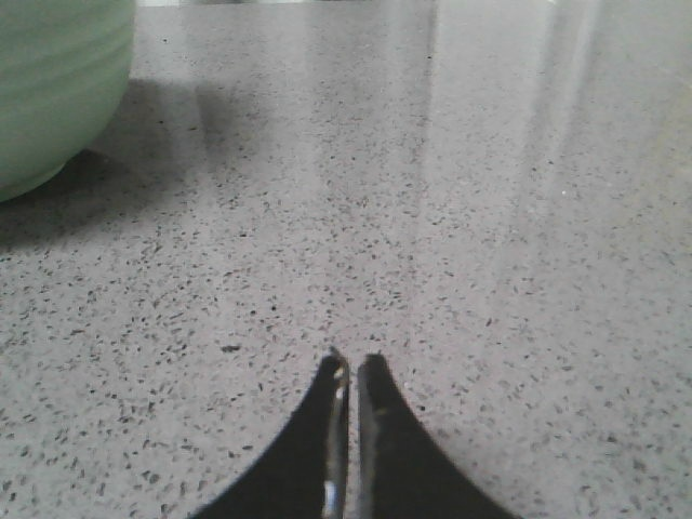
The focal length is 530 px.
Q1. What's the approach distance from the fingertips to the green bowl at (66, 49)?
A1. 117 millimetres.

Q2. Is the green bowl found on the right side of the jaws from the camera's view? (yes/no)
A2. No.

